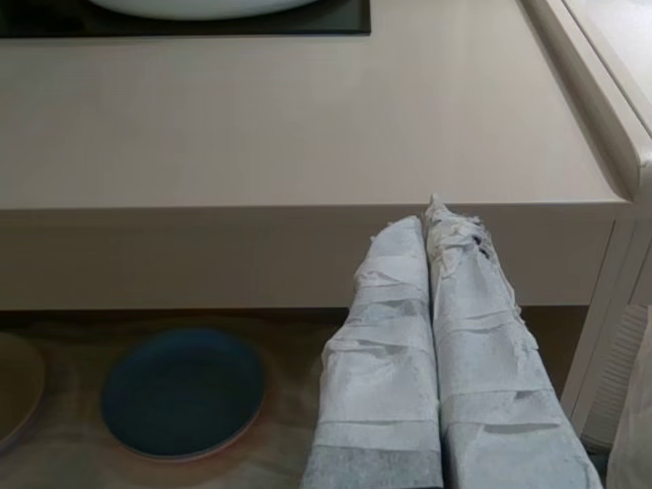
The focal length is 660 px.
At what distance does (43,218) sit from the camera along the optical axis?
0.40 meters

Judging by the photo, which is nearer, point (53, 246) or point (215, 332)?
point (53, 246)

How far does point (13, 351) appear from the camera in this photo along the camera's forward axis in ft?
2.66

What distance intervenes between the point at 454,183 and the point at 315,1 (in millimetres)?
326

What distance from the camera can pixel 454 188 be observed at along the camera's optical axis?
15.64 inches

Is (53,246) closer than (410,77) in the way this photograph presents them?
Yes

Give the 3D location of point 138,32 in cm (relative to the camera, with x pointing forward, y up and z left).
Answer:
(60.8, 19.1, 16.8)

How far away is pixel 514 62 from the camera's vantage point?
531 mm

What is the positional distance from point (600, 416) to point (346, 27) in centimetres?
48.4

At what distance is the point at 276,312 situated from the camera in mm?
888

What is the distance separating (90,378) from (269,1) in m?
0.48

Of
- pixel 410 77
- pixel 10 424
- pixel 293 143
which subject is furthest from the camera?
pixel 10 424

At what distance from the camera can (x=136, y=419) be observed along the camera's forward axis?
29.17 inches

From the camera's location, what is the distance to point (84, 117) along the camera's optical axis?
1.602ft

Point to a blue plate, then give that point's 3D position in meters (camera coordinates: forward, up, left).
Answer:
(182,393), at (0.772, -0.175, 0.168)

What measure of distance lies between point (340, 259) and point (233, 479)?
15.00 inches

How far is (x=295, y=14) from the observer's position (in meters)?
0.63

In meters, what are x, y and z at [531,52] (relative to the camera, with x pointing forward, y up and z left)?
(0.548, 0.164, -0.176)
